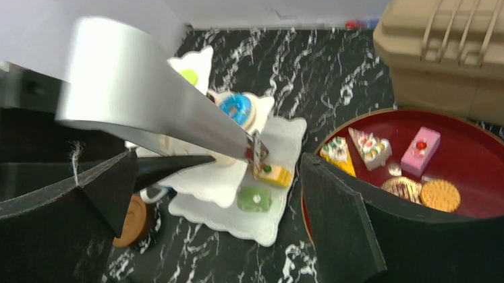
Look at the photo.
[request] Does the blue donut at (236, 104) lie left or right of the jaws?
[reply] Right.
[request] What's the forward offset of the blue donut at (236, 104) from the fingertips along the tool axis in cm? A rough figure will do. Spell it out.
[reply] Twenty-five centimetres.
